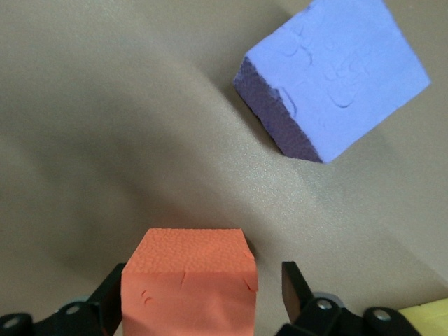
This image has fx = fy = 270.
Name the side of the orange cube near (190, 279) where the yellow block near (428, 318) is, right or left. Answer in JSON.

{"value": "right"}

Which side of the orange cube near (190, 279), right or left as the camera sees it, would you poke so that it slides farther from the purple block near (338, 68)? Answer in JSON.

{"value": "right"}

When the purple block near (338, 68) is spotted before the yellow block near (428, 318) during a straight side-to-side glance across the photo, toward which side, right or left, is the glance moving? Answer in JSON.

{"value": "right"}

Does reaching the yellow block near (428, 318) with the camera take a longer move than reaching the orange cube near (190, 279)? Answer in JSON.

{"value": "yes"}

